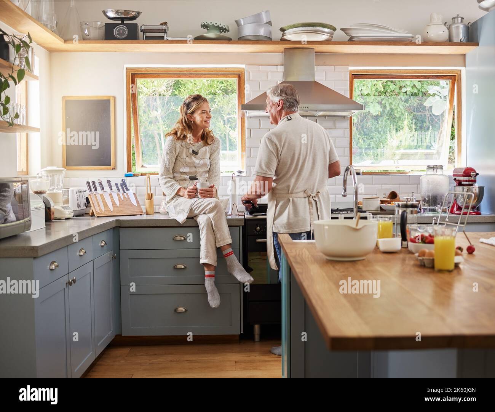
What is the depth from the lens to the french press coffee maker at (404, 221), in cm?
190.3
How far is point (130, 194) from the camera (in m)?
3.766
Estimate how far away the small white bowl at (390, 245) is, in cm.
177.2
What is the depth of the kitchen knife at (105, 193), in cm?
362.7
